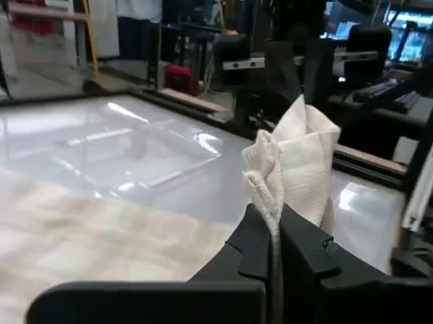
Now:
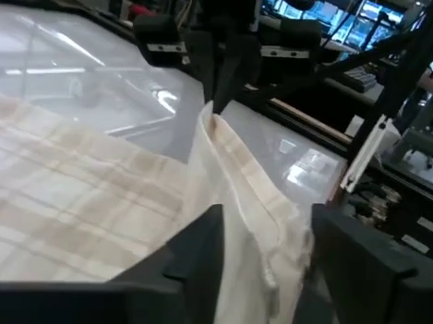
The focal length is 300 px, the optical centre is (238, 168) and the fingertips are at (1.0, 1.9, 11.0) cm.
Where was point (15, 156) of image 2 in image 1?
[97, 249]
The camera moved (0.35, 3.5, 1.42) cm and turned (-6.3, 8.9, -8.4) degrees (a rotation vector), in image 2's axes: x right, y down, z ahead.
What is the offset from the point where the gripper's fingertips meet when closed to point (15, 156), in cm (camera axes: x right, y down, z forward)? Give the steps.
In image 1: (97, 249)
Lens distortion: small
Without the rotation = (97, 249) rotated by (6.3, -8.9, 8.4) degrees = (30, 194)
Shift in y = 194 - 156 = 38 px
Pixels from centre = 194 - 168 = 26 px
Depth = (focal length * move down - pixels from centre * move ahead) / shift = (300 * 3.5 - 26 * 1.42) / 38 = (1050 - 36.92) / 38 = 1013.08 / 38 = 26.7 cm
Right of the camera ~ -20.2 cm
Down from the camera ~ -1.1 cm
Offset = (right, down, depth) - fingertips = (-20.2, -1.1, 26.7) - (1.0, 1.9, 11.0) = (-21.2, -3.0, 15.7) cm
Would the fingertips close on that exact spot? no
